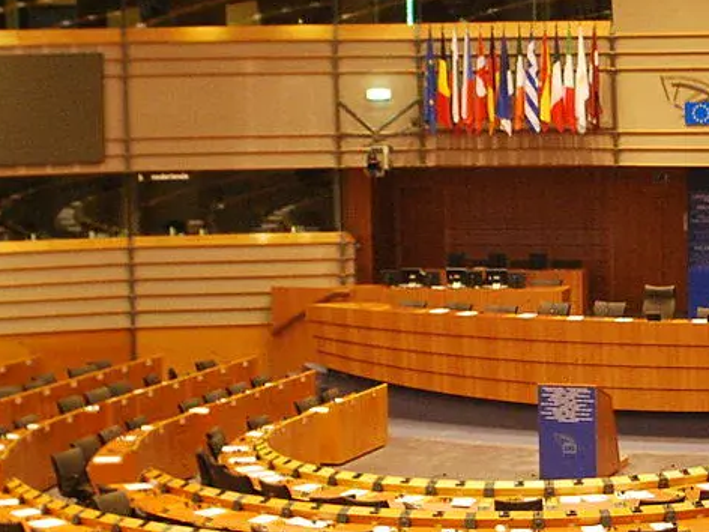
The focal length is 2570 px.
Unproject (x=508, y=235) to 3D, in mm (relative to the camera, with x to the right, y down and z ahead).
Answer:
(2179, -435, 36221)

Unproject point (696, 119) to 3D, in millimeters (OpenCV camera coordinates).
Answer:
(4392, -1884, 32820)

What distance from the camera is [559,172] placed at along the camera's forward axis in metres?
35.7

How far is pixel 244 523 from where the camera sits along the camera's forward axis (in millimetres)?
21586

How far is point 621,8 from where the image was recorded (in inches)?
1295

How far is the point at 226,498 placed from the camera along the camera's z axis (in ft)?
74.7

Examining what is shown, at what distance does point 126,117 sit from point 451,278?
15.6 feet

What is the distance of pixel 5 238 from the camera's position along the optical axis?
34484mm

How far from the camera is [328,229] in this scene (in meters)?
34.8

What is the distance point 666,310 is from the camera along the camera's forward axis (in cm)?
3055

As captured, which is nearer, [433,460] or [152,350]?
[433,460]

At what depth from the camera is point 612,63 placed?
33.1 meters

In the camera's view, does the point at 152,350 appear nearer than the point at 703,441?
No

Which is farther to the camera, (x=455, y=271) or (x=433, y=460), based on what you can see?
(x=455, y=271)

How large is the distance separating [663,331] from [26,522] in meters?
10.2

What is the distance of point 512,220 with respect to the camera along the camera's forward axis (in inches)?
1422

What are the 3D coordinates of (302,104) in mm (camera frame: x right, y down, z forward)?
(-675, -2125, 33896)

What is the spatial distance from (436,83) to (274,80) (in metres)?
2.20

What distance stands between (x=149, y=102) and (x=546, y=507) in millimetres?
13244

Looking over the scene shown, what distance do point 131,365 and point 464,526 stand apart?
10.6 m

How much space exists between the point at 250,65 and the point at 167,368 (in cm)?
412
